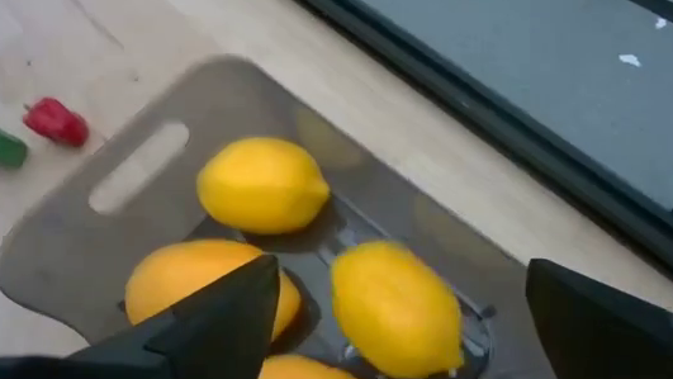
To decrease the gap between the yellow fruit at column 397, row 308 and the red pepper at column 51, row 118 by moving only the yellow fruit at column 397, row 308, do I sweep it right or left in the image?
left
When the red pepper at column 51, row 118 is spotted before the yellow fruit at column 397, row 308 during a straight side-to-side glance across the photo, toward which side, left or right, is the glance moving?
right
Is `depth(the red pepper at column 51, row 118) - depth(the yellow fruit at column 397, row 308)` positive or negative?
positive
